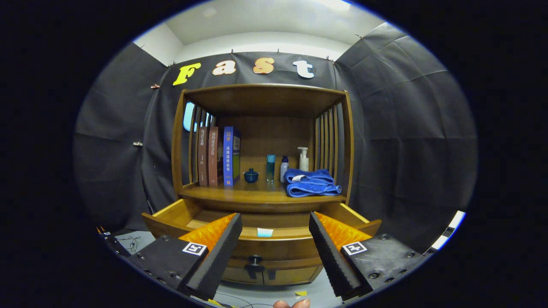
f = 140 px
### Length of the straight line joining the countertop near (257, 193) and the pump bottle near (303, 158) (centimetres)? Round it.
30 cm.

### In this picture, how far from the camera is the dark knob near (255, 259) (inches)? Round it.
8 in.

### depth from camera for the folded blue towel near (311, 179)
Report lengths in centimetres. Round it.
44 cm.

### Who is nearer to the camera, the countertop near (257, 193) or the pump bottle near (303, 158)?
The countertop.

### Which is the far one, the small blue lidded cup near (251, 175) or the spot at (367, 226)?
The small blue lidded cup near (251, 175).

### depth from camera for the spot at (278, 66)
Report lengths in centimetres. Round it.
107 cm.

